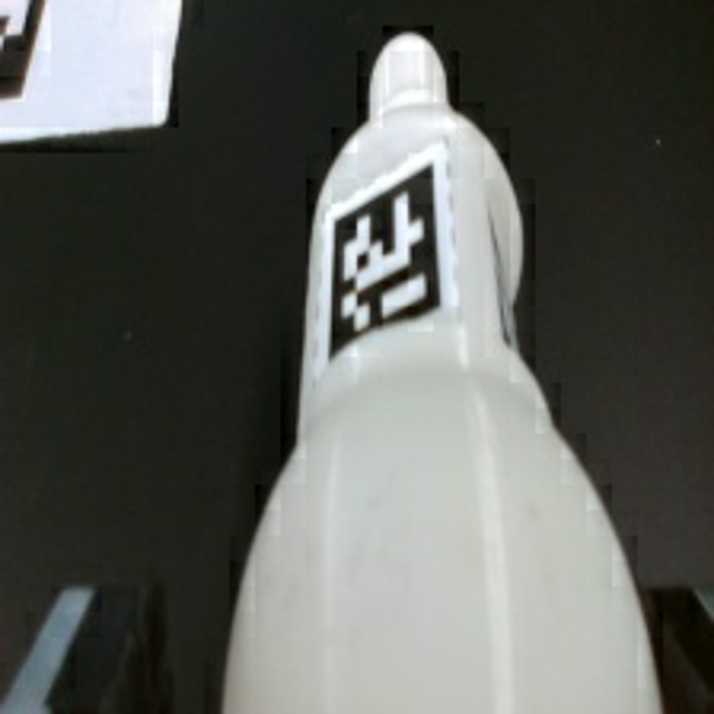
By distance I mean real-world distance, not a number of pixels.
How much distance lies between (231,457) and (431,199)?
64 millimetres

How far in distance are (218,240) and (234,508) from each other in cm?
4.8

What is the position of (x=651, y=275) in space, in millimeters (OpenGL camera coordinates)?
(77, 11, -135)

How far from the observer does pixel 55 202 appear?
0.153 meters

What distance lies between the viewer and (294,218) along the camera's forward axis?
147 mm

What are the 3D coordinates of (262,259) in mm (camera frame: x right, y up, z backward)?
(-28, 15, -142)

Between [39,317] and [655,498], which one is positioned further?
[39,317]

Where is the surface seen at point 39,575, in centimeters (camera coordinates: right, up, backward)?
(-7.5, -2.9, -11.7)

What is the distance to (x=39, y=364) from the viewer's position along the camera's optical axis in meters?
0.135

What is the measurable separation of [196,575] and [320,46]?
4.11 inches

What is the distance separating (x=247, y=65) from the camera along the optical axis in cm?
16.8

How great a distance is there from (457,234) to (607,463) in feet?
0.195

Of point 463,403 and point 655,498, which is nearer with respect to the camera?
point 463,403

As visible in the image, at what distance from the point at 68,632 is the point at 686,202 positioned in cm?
15.7

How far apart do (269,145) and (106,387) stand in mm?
61

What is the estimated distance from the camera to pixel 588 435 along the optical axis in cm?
12.2

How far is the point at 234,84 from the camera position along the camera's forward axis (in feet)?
0.542

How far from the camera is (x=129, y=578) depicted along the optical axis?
0.116 metres

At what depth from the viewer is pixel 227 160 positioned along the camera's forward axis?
15.5 centimetres

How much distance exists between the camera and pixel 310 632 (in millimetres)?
56

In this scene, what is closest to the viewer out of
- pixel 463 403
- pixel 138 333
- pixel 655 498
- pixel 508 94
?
pixel 463 403

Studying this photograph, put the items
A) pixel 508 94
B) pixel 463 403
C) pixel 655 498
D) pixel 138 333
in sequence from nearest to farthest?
1. pixel 463 403
2. pixel 655 498
3. pixel 138 333
4. pixel 508 94
